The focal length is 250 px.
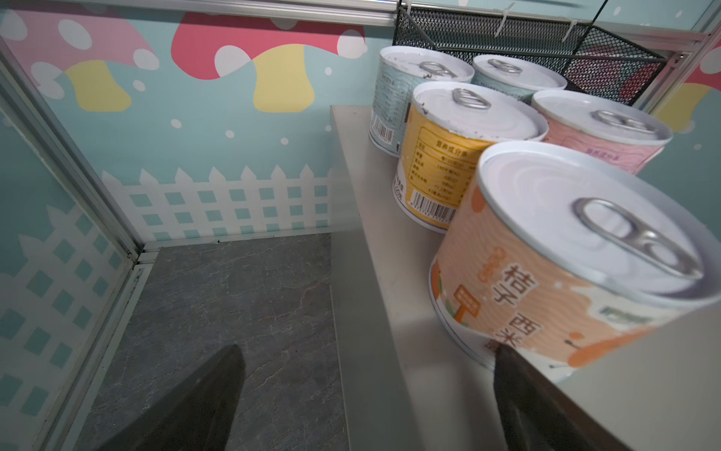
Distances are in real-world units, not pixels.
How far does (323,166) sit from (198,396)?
50.4 centimetres

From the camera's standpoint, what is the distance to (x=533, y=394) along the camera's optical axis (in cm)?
7.0

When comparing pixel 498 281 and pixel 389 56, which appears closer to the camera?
pixel 498 281

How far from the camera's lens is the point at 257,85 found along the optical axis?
1.404 ft

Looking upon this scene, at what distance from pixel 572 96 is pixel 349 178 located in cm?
17.1

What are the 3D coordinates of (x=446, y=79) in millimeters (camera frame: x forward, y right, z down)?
(175, 56, -90)

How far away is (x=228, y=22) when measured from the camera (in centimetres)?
36.9

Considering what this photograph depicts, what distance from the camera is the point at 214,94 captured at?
0.422 m

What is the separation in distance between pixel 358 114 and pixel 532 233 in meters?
0.228

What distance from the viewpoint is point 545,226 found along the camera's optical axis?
7.8 centimetres

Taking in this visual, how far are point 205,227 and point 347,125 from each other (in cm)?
50.1

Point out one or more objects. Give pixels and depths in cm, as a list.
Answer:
- floor (234,304): 47.4 cm

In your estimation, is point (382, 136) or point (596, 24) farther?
point (596, 24)

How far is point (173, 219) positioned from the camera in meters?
0.553

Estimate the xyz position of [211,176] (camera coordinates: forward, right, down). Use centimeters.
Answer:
(51.2, -31.3, -7.8)

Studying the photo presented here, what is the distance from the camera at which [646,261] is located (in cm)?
7.3

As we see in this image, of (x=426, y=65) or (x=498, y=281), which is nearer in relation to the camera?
(x=498, y=281)

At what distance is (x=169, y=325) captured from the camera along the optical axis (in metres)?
0.437
